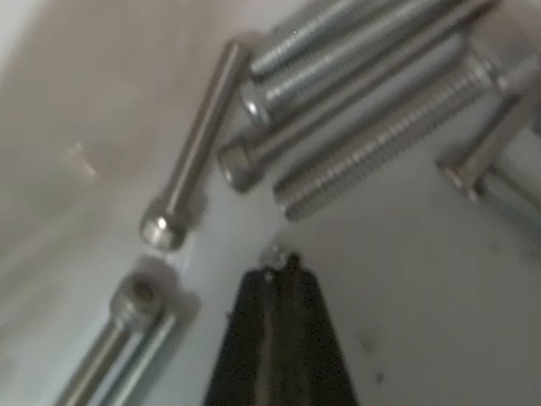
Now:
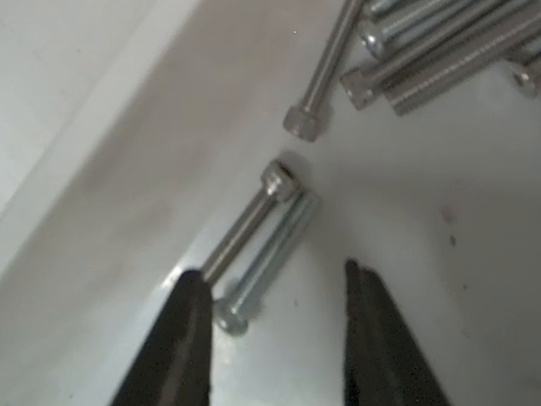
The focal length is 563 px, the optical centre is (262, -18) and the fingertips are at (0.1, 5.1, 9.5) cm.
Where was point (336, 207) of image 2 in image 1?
[210, 320]
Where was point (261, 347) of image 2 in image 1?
out of view
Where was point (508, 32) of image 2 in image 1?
[426, 104]
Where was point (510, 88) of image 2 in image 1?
[437, 185]
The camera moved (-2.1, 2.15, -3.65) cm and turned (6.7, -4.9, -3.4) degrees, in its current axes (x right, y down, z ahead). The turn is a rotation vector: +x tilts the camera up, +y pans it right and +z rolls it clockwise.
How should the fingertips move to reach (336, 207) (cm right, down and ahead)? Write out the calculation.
Same point in image 1: (210, 320)
Lens distortion: small
With the camera's turn undone = (210, 320) rotated by (-6.7, 4.9, 3.4) degrees = (233, 412)
Parallax in y = 412 − 207 = 205 px
Pixels from centre = 412 − (-18) = 430 px
Depth = (focal length × move down − pixels from centre × move ahead) ÷ parallax = (563 × 2.15 − 430 × (-3.65)) ÷ 205 = (1210.45 − (-1569.5)) ÷ 205 = 2779.95 ÷ 205 = 13.6 cm
Right of the camera ≈ 1.8 cm
Down from the camera ≈ 5.1 cm
From the fingertips = (right, down, depth) − fingertips = (1.8, 5.1, 13.6) − (0.1, 5.1, 9.5) = (1.7, 0.0, 4.1) cm
Is that point where the fingertips would close? no
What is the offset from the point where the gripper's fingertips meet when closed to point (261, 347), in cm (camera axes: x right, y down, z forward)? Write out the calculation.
Same point in image 1: out of view, so can't triangulate
Depth by eye ≈ 12.8 cm
Right of the camera ≈ 0.0 cm
Down from the camera ≈ 7.8 cm
From the fingertips = (right, down, depth) − fingertips = (0.0, 7.8, 12.8) − (0.1, 5.1, 9.5) = (-0.1, 2.7, 3.3) cm
Is that point where the fingertips would close? no
